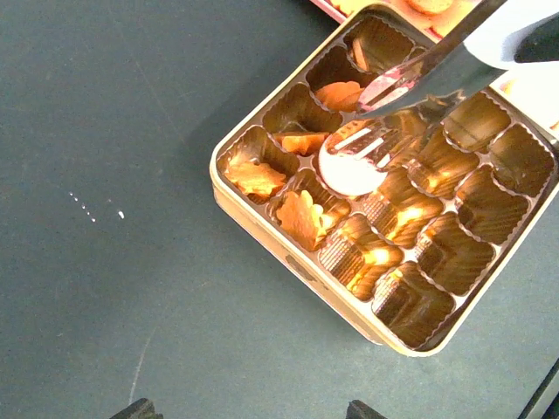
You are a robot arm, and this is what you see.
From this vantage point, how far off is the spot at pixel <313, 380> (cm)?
26.6 centimetres
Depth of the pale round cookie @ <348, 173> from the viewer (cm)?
24.6 centimetres
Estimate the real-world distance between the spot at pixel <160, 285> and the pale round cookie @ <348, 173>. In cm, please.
15.2 centimetres
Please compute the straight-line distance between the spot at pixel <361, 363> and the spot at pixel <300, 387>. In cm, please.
4.7 centimetres
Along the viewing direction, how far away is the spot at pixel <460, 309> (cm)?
23.0 centimetres
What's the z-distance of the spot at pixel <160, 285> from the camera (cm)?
26.6 centimetres
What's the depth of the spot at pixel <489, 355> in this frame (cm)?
28.6 centimetres
